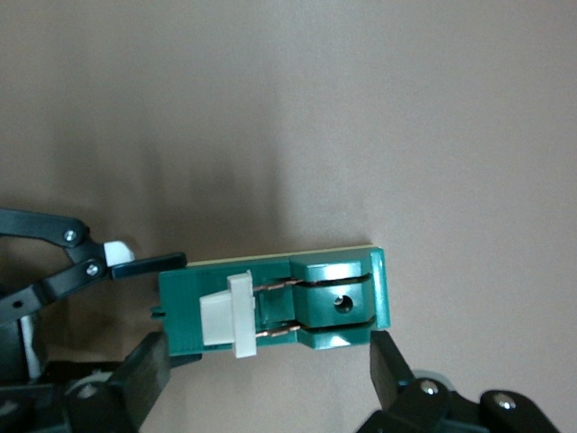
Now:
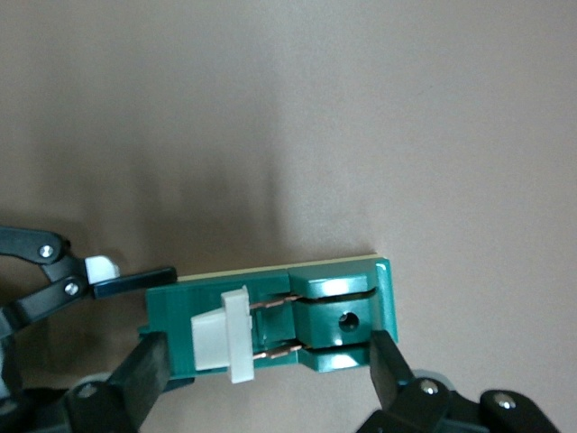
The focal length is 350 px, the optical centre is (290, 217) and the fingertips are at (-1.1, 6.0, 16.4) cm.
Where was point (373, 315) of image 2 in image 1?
[367, 298]
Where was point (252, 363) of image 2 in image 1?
[255, 341]
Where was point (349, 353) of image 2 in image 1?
[344, 333]
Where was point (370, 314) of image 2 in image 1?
[363, 297]
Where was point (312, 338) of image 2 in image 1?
[310, 319]
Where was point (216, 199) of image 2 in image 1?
[223, 191]
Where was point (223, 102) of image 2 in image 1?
[230, 101]
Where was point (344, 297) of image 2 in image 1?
[340, 281]
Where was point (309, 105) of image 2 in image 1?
[310, 104]
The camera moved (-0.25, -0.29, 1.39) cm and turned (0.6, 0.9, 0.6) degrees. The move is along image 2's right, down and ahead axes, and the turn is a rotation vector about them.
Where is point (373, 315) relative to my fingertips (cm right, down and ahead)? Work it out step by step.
Match in image 1: (367, 298)
Lens distortion: small
With the camera's turn undone = (367, 298) rotated by (-0.6, -0.9, -0.6) degrees = (362, 301)
Parallax in y = 301 - 315 = -14 px
Pixels from centre = 301 - 217 = 84 px
Depth = (focal length * move down - pixels from centre * move ahead) / parallax = (350 * (-0.29) - 84 * 1.39) / (-14) = (-101.5 - 116.76) / (-14) = -218.26 / (-14) = 15.6 cm
Right of the camera = (x - centre x) * depth / focal length = (373 - 290) * 15.6 / 350 = 3.7 cm
Down from the camera = (y - centre y) * depth / focal length = (315 - 217) * 15.6 / 350 = 4.4 cm
Offset = (right, down, depth) - fingertips = (3.7, 4.4, 15.6) - (-1.1, 6.0, 16.4) = (4.8, -1.6, -0.8) cm
Is that point where the fingertips would close? maybe
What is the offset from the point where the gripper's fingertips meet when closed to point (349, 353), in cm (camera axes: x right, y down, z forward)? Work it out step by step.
Match in image 1: (344, 333)
Lens distortion: small
With the camera's turn undone = (344, 333) rotated by (-0.6, -0.9, -0.6) degrees = (340, 336)
Parallax in y = 336 - 353 = -17 px
Pixels from centre = 336 - 217 = 119 px
Depth = (focal length * move down - pixels from centre * move ahead) / parallax = (350 * (-0.29) - 119 * 1.39) / (-17) = (-101.5 - 165.41) / (-17) = -266.91 / (-17) = 15.7 cm
Right of the camera = (x - centre x) * depth / focal length = (349 - 290) * 15.7 / 350 = 2.6 cm
Down from the camera = (y - centre y) * depth / focal length = (353 - 217) * 15.7 / 350 = 6.1 cm
Offset = (right, down, depth) - fingertips = (2.6, 6.1, 15.7) - (-1.1, 6.0, 16.4) = (3.7, 0.1, -0.7) cm
Is that point where the fingertips would close? maybe
